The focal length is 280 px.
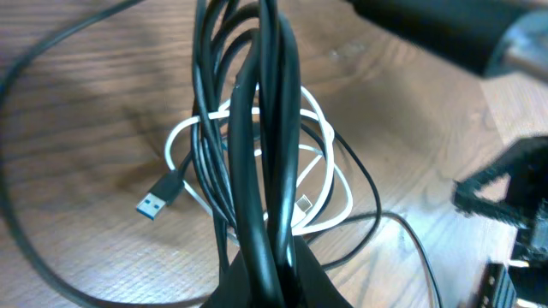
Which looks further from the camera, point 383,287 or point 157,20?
point 383,287

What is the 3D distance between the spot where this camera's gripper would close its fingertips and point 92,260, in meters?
0.125

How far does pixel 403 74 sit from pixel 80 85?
445 millimetres

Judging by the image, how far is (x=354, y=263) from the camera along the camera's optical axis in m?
0.289

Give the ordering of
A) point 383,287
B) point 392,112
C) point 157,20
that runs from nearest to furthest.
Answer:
point 157,20 → point 383,287 → point 392,112

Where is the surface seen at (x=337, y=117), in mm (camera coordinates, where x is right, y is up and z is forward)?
(72, 43, 325)

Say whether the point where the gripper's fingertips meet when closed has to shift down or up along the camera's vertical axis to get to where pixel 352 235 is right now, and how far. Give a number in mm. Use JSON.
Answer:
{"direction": "down", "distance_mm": 53}

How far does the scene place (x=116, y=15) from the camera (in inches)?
7.70

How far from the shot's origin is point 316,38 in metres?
0.332

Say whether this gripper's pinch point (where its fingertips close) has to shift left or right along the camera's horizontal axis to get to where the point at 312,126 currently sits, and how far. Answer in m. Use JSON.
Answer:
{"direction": "right", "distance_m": 0.038}

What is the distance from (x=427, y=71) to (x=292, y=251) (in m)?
0.557

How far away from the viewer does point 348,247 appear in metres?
0.288

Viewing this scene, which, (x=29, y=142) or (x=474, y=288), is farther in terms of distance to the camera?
(x=474, y=288)

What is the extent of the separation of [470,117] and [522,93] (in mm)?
161

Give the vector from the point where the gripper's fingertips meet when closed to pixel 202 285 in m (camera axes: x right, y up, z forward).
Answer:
(-0.050, -0.058, 0.097)

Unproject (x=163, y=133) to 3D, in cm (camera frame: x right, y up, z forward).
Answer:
(-8.1, 1.5, 19.8)

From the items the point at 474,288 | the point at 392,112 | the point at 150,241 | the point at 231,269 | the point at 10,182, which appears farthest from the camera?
the point at 474,288

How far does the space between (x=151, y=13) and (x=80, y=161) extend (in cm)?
12.4

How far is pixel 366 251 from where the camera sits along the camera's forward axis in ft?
1.000

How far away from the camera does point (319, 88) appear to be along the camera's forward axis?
31.6 cm

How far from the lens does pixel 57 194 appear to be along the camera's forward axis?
155mm

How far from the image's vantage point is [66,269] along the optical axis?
0.151 metres

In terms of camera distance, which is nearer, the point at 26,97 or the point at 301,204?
the point at 26,97

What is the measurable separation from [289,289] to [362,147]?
292mm

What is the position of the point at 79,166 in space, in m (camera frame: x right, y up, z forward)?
(-0.117, -0.007, 0.164)

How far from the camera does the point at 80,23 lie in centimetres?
18.0

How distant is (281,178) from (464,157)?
0.597m
